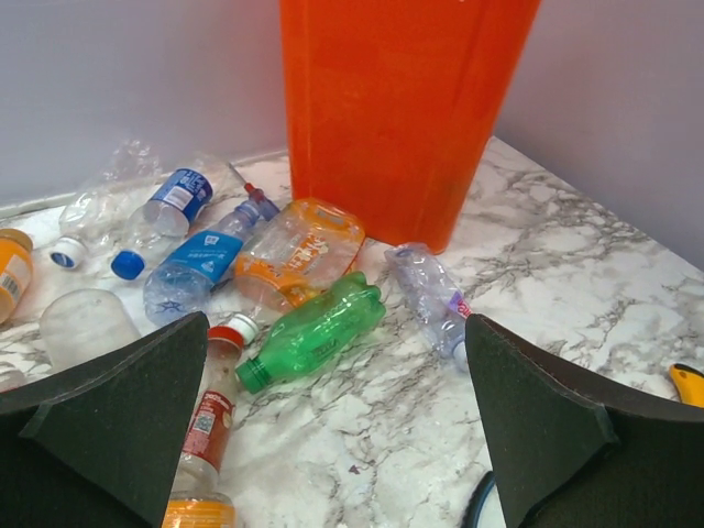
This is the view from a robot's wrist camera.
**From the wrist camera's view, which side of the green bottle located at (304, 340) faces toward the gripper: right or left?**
right

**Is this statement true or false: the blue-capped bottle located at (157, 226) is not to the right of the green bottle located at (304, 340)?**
true

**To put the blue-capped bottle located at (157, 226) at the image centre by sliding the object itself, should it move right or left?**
right

